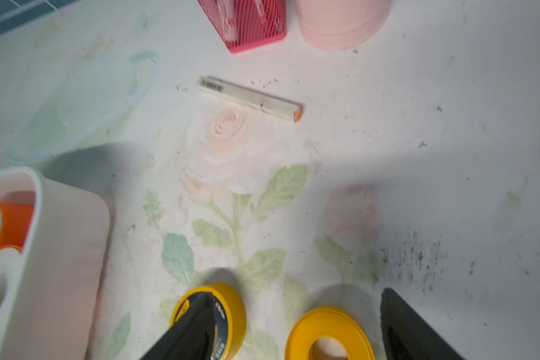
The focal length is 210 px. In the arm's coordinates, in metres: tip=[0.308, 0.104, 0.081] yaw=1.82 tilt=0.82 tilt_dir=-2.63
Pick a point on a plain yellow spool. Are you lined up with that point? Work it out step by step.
Plain yellow spool: at (330, 333)
Where the gripper would land if it went straight down: (319, 280)
Error right in the image ≈ 0.008 m
Error up in the image ≈ -0.028 m
Image right, in the arm's axes = (cos(yaw), sin(yaw)) = (cos(1.82), sin(1.82)) = (-0.247, 0.969)
Image up, in the arm's axes = (-sin(yaw), cos(yaw)) = (-0.969, -0.247)
Move = error right × image right + error up × image up = 0.008 × (-0.247, 0.969) + (-0.028) × (-0.969, -0.247) = (0.025, 0.015) m
Target = tip + move = (0.308, 0.104) + (0.025, 0.015) = (0.333, 0.119) m
Distance to move = √(0.025² + 0.015²) = 0.029 m
Lined up (within 0.02 m)? 0.029 ≥ 0.02, so no
